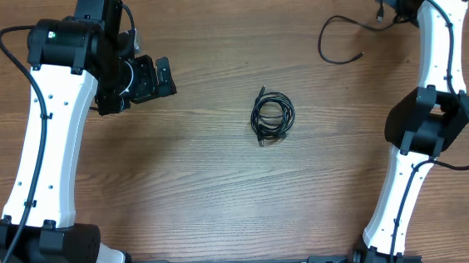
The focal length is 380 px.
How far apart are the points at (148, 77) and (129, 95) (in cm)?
4.2
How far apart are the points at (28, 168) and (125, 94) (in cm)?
21.3
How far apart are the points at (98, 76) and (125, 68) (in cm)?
9.6
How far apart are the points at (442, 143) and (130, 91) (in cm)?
51.0
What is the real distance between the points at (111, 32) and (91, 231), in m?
0.27
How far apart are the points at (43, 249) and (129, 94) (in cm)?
27.3
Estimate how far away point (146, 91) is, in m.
0.59
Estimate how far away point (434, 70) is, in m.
0.59
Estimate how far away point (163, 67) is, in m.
0.62
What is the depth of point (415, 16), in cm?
82.1
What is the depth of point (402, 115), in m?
0.61
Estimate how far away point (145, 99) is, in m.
0.61
